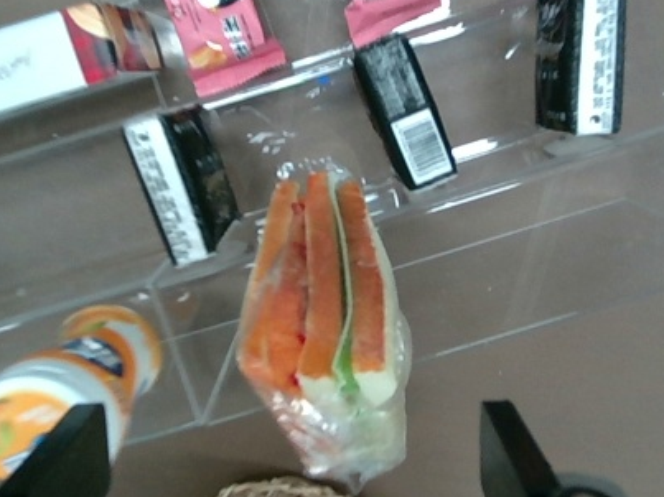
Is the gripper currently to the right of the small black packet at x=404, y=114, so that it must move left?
No.
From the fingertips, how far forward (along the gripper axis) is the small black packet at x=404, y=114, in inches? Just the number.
6.2
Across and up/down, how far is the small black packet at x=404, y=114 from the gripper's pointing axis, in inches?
right by 1.6, up by 2.7
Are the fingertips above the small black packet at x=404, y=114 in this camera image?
No.
